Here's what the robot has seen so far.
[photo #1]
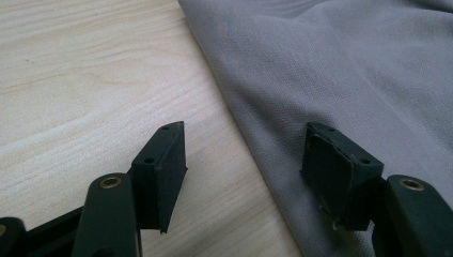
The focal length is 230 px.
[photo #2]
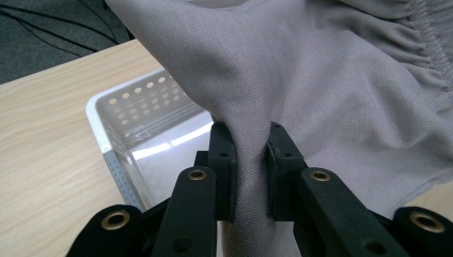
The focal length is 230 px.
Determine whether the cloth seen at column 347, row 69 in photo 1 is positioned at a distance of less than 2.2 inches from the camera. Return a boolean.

false

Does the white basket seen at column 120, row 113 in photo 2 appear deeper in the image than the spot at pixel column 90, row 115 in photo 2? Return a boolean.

true

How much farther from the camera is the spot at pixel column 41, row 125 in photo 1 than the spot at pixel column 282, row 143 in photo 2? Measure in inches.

1.1 inches

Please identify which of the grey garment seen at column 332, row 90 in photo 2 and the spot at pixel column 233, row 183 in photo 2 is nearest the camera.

the spot at pixel column 233, row 183 in photo 2

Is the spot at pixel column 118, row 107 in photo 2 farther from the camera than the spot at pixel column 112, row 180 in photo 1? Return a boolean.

true

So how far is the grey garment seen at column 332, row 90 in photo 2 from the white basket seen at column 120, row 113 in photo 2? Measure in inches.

about 9.3 inches

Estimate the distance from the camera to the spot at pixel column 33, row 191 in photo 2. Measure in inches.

about 10.7 inches

